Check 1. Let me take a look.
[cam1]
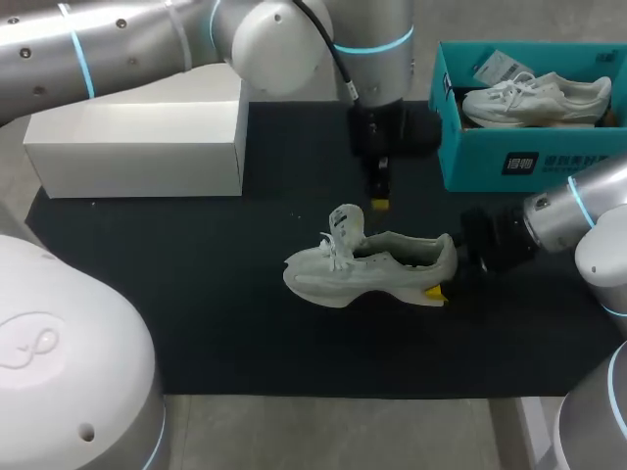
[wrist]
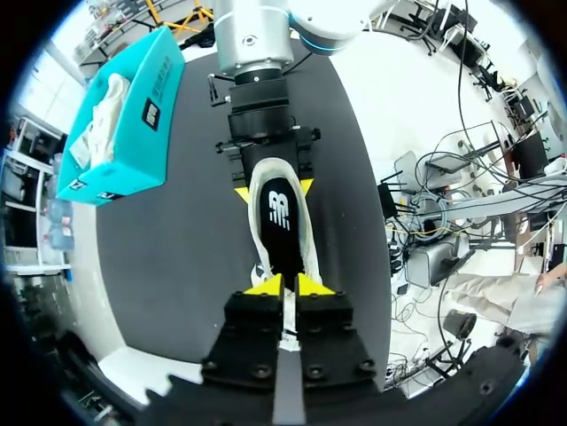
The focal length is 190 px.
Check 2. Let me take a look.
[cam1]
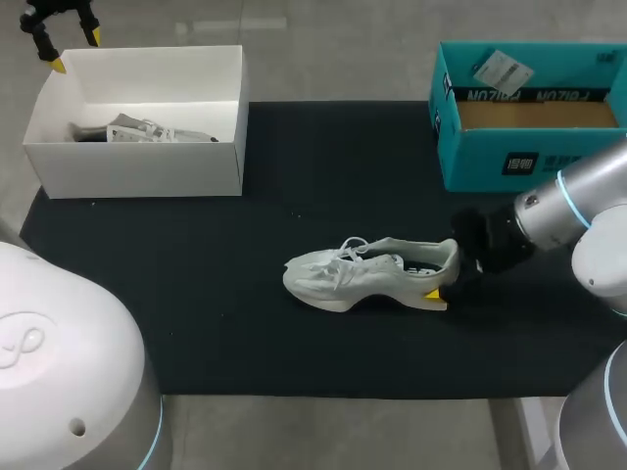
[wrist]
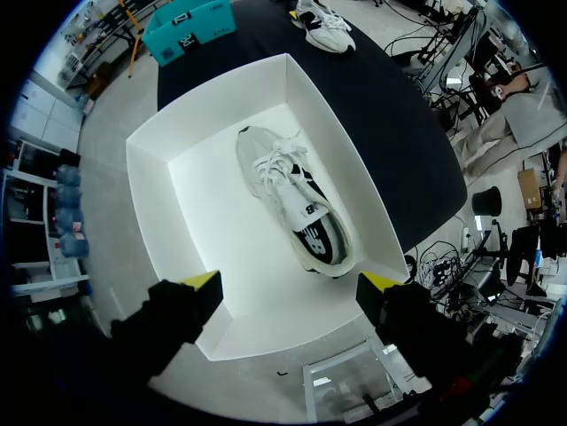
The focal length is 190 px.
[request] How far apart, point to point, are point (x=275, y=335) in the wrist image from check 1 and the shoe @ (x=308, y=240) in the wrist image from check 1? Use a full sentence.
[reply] In the real scene, point (x=275, y=335) in the wrist image from check 1 and the shoe @ (x=308, y=240) in the wrist image from check 1 are separated by 6.3 inches, point to point.
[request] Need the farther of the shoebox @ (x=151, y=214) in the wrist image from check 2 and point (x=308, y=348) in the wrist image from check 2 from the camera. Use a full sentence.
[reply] Of the shoebox @ (x=151, y=214) in the wrist image from check 2 and point (x=308, y=348) in the wrist image from check 2, the more remote from the camera is point (x=308, y=348) in the wrist image from check 2.
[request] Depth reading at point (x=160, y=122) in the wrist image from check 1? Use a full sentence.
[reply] From the lens, point (x=160, y=122) in the wrist image from check 1 is about 11.5 inches away.
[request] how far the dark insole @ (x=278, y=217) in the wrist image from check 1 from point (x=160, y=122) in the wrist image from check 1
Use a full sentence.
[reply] From the dark insole @ (x=278, y=217) in the wrist image from check 1 to point (x=160, y=122) in the wrist image from check 1 it is 12.5 inches.
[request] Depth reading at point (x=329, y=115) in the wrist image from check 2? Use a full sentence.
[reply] Measured from the camera, point (x=329, y=115) in the wrist image from check 2 is 8.8 inches away.
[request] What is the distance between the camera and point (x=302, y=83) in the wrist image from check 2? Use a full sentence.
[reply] The range from the camera to point (x=302, y=83) in the wrist image from check 2 is 9.5 inches.
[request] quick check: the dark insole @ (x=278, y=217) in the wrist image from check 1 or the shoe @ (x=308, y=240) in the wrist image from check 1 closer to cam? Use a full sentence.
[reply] Between the dark insole @ (x=278, y=217) in the wrist image from check 1 and the shoe @ (x=308, y=240) in the wrist image from check 1, the lens is nearest to the shoe.
